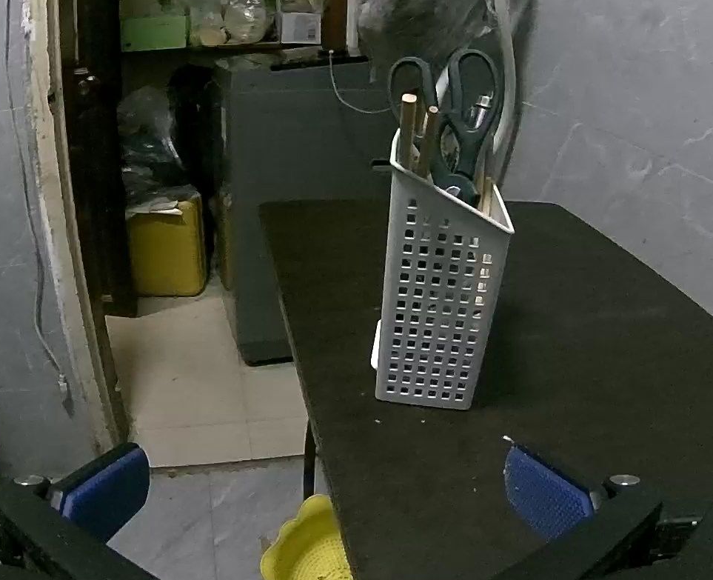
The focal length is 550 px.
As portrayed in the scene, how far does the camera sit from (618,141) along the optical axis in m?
0.76

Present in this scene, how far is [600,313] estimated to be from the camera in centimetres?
52.2

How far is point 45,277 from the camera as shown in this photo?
96.3cm

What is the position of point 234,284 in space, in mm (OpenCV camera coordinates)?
(-341, -16, 1537)

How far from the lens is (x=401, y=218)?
0.33m

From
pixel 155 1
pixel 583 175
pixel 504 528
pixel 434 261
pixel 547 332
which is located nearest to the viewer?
pixel 504 528

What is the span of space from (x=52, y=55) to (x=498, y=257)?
886 millimetres

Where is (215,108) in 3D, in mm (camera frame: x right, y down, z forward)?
(-381, -499, 1436)

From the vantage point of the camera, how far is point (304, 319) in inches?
19.12

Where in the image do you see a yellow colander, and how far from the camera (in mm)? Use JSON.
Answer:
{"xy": [310, 556], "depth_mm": 718}

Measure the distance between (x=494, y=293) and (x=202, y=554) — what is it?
103.5 centimetres

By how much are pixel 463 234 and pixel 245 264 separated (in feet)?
4.04

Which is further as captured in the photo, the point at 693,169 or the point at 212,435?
the point at 212,435

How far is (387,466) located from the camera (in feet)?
1.11

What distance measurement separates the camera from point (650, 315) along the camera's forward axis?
526mm

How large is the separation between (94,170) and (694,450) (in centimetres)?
172.0

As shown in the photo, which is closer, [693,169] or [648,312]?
[648,312]

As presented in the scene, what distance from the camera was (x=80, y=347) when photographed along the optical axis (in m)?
1.06
